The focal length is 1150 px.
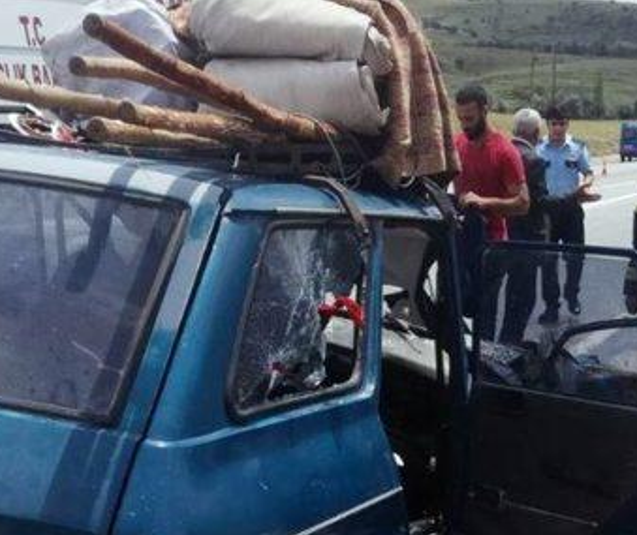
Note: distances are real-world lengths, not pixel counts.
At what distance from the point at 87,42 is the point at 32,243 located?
1.31 metres

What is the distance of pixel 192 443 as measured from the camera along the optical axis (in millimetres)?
2531

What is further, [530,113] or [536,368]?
[530,113]

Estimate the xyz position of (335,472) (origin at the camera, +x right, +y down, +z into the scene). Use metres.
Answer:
(0.04, 0.53, 2.97)

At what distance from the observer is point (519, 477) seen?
12.8 feet

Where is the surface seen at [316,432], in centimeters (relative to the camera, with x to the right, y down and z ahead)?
(-1, 43, 296)

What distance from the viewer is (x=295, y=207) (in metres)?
3.08

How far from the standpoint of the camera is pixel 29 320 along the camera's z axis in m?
2.73

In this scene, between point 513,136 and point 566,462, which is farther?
point 513,136

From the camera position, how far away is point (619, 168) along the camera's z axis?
32.6 metres

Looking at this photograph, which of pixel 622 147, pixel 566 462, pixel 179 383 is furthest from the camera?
pixel 622 147

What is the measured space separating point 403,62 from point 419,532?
1574mm

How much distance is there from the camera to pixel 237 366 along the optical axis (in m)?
2.73

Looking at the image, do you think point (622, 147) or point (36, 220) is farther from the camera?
point (622, 147)

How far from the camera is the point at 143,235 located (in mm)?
2784

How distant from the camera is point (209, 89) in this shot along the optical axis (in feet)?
9.67

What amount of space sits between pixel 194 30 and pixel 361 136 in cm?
62

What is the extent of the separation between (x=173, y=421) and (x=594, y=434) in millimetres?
1812

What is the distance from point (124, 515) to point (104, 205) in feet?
2.66

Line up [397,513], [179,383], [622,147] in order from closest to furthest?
[179,383]
[397,513]
[622,147]

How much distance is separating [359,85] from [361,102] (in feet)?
0.18

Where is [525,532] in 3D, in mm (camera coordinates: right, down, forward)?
(710, 911, 3859)

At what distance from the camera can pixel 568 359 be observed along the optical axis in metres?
3.97
